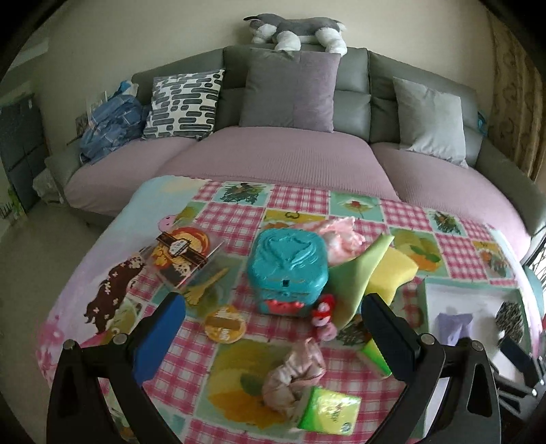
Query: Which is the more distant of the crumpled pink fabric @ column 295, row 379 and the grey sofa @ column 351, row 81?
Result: The grey sofa.
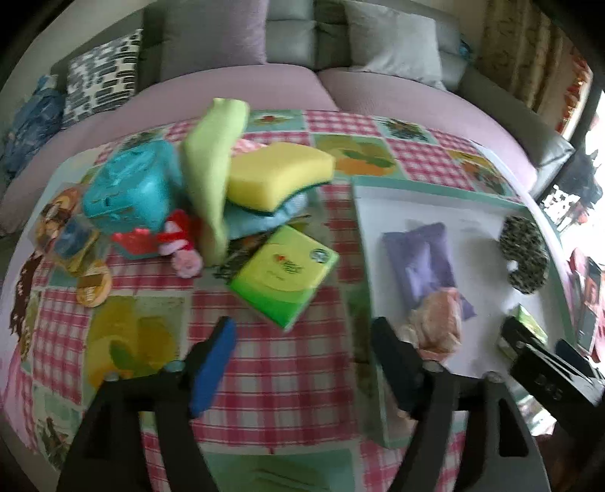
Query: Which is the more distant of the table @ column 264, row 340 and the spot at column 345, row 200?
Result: The spot at column 345, row 200.
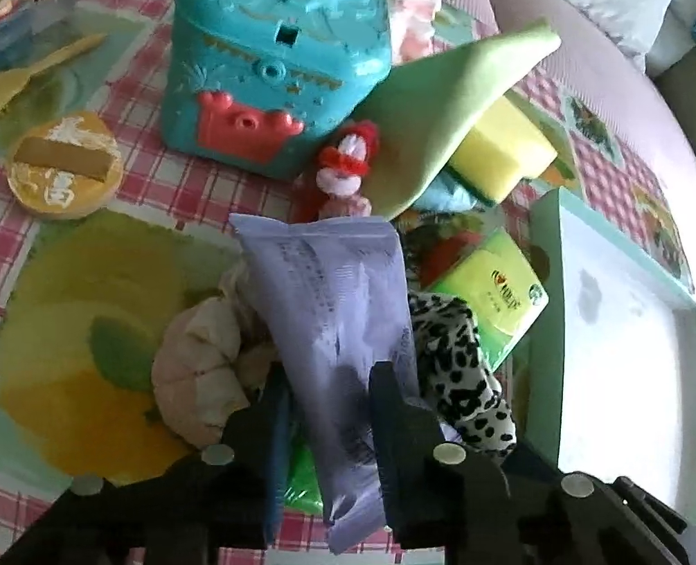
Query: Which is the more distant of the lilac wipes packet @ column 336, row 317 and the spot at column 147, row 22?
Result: The spot at column 147, row 22.
